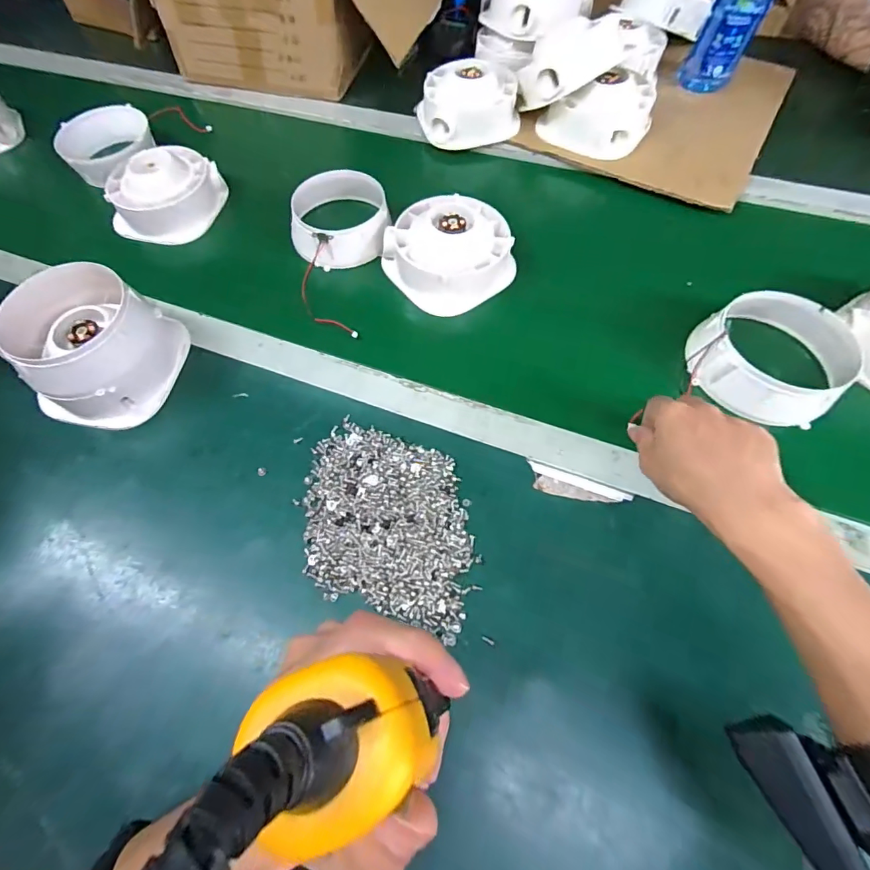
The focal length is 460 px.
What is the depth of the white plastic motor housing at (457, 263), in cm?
52.8
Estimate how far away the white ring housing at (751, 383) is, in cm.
42.8
